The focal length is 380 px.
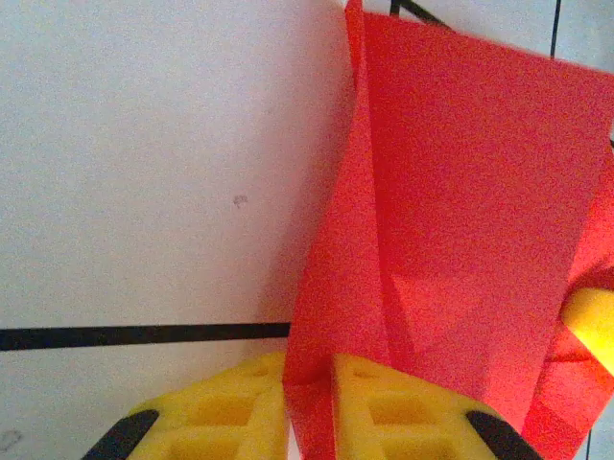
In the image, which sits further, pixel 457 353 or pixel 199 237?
pixel 457 353

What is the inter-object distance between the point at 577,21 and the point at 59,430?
0.252 meters

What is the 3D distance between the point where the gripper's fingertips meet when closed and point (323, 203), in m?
0.043

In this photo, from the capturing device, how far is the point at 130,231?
76 mm

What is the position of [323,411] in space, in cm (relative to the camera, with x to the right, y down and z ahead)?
(0.4, 4.3, 9.1)

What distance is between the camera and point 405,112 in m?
0.110

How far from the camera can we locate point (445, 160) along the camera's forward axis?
0.116 m

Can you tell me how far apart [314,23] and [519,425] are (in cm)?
15.4

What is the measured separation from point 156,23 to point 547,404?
18.9cm

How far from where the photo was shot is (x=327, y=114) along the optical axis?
0.334 ft

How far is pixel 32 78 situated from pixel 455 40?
0.352 feet

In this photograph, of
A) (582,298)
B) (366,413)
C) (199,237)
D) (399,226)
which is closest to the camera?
(366,413)

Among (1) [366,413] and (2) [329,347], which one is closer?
(1) [366,413]

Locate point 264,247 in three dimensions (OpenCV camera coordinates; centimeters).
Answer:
(-1.0, 0.4, 9.4)

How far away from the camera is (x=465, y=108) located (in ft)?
0.380

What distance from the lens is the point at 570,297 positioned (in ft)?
0.487

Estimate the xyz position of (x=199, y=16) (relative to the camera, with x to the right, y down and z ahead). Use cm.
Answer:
(-2.3, -4.6, 8.1)

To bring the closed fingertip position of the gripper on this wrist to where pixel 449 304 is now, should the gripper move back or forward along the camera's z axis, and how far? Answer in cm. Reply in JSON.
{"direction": "forward", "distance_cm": 2.9}

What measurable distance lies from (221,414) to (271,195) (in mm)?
50

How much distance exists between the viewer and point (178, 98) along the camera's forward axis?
0.080 meters

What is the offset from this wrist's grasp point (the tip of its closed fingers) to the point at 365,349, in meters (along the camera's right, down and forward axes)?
(0.014, -0.004, 0.004)

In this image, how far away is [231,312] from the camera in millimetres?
90

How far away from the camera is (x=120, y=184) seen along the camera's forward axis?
7.5cm

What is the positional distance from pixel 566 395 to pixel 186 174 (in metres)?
0.172

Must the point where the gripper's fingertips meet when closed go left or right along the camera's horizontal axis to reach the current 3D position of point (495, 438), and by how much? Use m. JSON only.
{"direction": "right", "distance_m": 0.027}

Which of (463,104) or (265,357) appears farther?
(463,104)

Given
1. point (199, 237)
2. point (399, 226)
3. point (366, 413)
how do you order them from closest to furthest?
point (366, 413), point (199, 237), point (399, 226)
